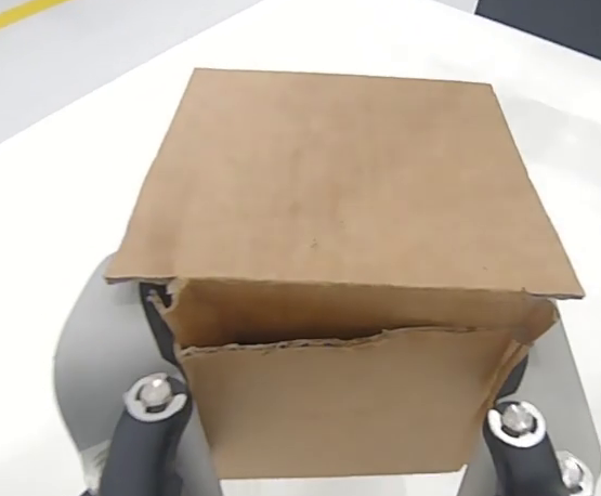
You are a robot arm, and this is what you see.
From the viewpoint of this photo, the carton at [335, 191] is 0.108 meters away.
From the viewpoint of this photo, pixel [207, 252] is 0.095 meters away.
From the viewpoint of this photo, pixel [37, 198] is 0.358 meters away.
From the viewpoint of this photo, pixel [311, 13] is 0.546 meters away.
